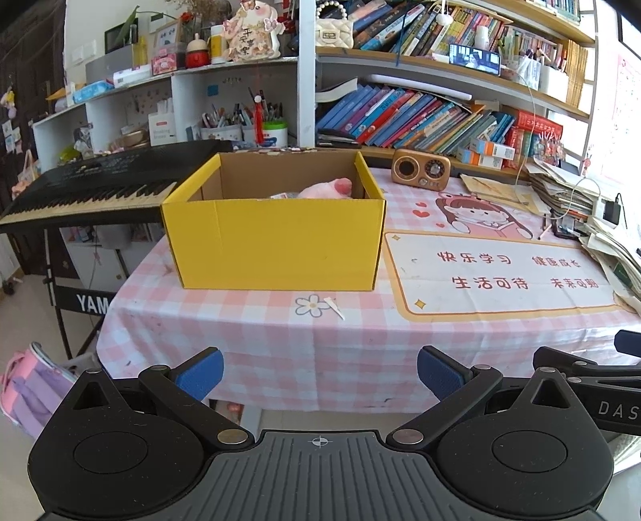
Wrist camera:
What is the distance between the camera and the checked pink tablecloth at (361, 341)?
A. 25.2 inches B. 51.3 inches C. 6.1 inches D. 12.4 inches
D.
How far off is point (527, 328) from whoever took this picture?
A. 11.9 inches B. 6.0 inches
A.
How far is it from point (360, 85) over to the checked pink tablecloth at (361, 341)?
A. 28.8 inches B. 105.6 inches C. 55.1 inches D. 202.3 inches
A.
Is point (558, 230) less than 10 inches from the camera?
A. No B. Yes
A.
